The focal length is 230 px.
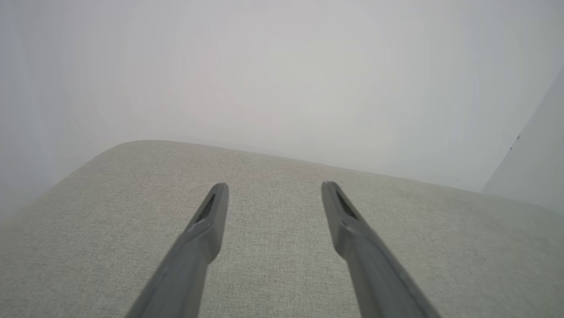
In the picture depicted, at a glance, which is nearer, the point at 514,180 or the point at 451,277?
the point at 451,277

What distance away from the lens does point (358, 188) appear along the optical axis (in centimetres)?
37.5

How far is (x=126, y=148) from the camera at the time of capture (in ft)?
1.423

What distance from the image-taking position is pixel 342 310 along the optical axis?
21.4cm

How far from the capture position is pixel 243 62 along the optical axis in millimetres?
528

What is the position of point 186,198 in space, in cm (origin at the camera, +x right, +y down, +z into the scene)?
(-12.7, 5.2, 31.0)

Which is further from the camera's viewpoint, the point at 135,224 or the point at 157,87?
the point at 157,87

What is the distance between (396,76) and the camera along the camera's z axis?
56.8cm

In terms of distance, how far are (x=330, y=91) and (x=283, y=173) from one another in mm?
289

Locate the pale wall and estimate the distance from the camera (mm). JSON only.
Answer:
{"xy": [258, 61], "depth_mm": 529}

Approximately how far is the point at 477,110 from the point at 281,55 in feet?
1.824

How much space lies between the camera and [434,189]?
0.402m

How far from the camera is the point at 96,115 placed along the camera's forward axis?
0.557m

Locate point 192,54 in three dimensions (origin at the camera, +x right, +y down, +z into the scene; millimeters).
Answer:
(-202, -236, 512)

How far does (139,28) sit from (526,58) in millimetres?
938

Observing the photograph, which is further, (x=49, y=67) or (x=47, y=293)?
(x=49, y=67)

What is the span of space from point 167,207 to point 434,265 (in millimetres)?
320

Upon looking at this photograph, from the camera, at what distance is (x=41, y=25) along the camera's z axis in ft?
1.492
